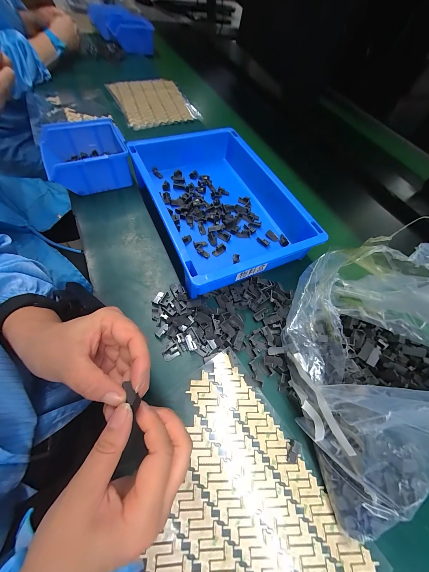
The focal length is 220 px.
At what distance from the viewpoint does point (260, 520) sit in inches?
8.16

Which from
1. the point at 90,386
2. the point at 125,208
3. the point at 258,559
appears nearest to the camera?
the point at 90,386

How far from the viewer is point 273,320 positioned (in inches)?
11.75

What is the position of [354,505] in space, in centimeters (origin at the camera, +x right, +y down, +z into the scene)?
(12.7, 20.0, 19.5)

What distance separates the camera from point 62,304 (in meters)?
0.240

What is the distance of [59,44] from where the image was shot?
0.570m

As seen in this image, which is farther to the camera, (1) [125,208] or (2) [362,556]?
(1) [125,208]

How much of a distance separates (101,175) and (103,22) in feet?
2.521

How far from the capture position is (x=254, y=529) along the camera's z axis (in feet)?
0.669

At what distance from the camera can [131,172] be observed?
0.398 metres

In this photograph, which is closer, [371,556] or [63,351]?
[63,351]

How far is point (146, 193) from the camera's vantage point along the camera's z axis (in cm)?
40.7

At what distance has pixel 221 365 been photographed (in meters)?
0.264

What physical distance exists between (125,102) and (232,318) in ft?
2.085

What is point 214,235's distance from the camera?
13.71 inches

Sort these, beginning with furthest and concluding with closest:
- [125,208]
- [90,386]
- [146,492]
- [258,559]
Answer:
[125,208]
[258,559]
[90,386]
[146,492]

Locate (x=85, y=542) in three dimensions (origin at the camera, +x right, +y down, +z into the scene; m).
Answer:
(-0.072, 0.144, 0.120)

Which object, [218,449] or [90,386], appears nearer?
[90,386]

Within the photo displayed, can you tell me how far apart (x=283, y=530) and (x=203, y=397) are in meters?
0.139

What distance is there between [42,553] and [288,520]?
0.674 feet

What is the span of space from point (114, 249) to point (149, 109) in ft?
1.443

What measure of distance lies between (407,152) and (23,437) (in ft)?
3.103

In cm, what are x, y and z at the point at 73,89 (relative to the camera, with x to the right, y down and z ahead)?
(-37.5, -52.0, 57.0)
